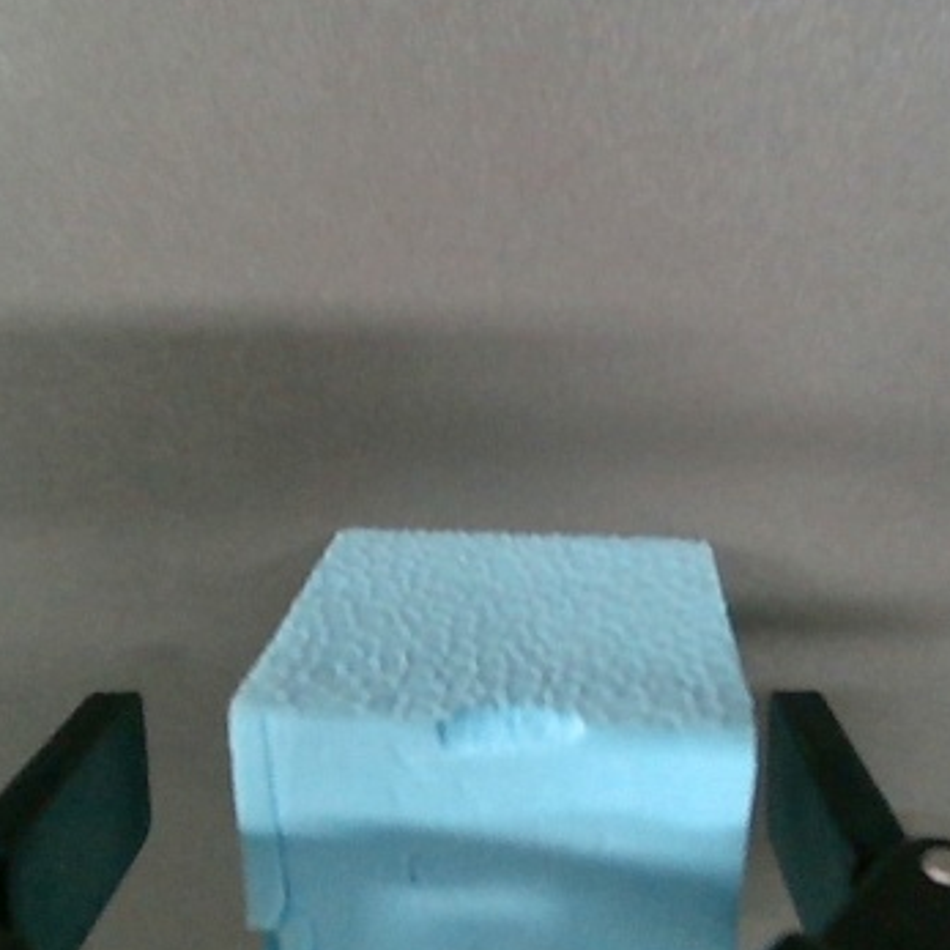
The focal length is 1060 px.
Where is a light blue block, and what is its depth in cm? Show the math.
Pixel: (494, 726)
Edges: (234, 769), (754, 769)
Size in pixels = 754 − 234 = 520 px
Physical size ≈ 5.6 cm
Depth = focal length × physical size ÷ size in pixels = 1060 × 5.6 ÷ 520 = 11.4 cm
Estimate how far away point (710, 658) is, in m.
0.13
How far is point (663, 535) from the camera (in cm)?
16.8
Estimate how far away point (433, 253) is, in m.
0.16
